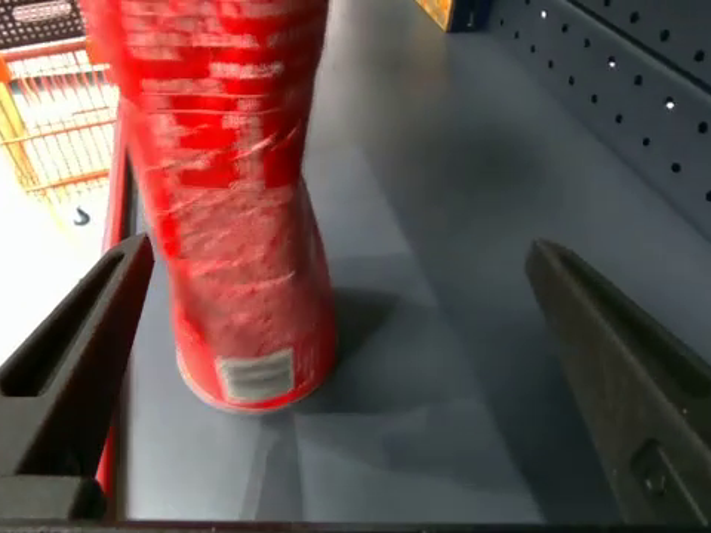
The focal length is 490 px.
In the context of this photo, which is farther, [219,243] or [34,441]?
[219,243]

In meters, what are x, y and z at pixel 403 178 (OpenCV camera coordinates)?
(0.029, -0.054, 0.300)

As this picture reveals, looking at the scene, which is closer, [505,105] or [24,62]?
[505,105]

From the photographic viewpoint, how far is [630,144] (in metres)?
0.301

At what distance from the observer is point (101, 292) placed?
95 millimetres

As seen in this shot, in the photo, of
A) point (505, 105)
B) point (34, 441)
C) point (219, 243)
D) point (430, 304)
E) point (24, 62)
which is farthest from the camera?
point (24, 62)

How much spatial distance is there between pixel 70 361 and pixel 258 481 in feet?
0.394

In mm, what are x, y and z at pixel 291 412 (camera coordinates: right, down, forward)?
(-27, 60, 197)

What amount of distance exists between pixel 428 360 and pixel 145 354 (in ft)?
0.415

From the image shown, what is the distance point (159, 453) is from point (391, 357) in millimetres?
105

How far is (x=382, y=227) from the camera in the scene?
10.67 inches

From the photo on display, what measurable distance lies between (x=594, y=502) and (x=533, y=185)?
181 mm

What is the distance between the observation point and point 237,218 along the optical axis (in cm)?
11.7

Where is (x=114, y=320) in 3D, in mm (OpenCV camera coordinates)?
(-50, 11, 95)

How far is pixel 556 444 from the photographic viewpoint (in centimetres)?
19.9

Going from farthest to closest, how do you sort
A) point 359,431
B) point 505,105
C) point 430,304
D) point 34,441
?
point 505,105, point 430,304, point 359,431, point 34,441

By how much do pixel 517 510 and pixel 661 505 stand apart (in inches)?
4.47

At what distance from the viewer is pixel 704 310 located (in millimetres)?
245

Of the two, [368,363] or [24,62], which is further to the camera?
[24,62]

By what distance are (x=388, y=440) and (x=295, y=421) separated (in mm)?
38

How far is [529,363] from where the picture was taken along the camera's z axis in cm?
22.2

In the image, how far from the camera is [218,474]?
0.178 m

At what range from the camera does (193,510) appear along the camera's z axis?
169 millimetres
